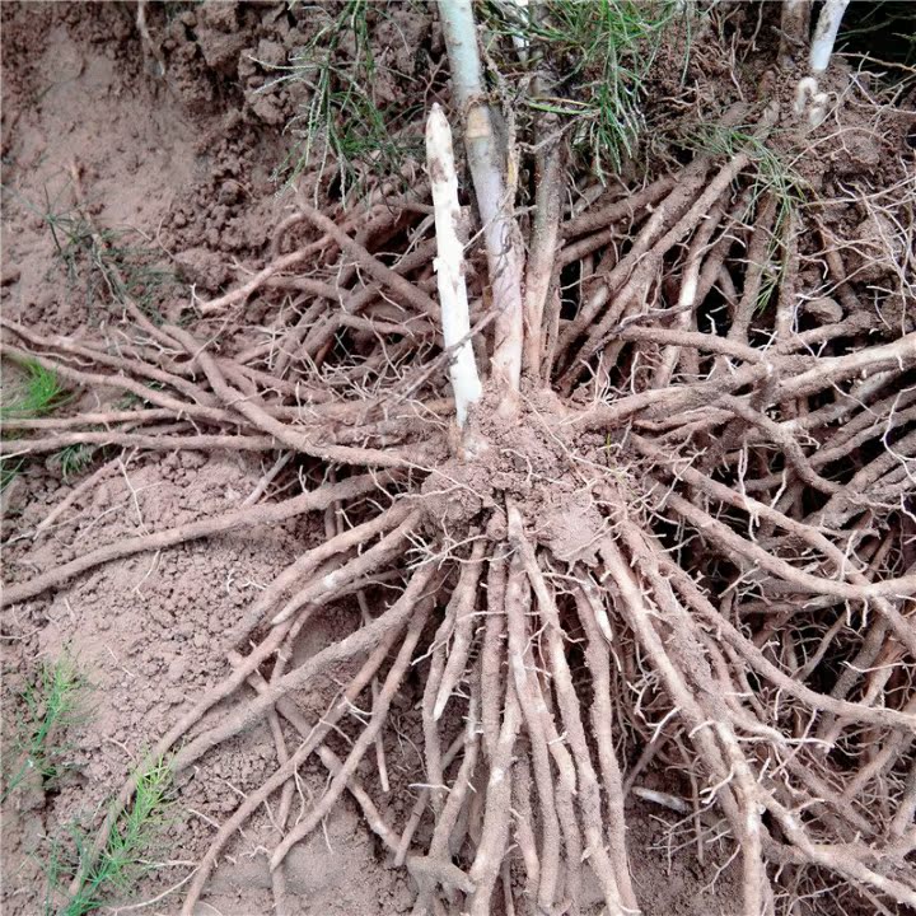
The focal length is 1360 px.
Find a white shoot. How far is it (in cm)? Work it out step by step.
Pixel: (452, 262)
Opposite edges: (434, 104), (462, 425)
Size in the image = √((462 − 434)² + (425 − 104)²) = 322 px
Physical size ≈ 16.5 cm
Depth = focal length × physical size ÷ size in the image = 1360 × 16.5 ÷ 322 = 69.7 cm
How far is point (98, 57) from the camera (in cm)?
89.5
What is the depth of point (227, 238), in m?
0.85
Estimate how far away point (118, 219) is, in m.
0.88
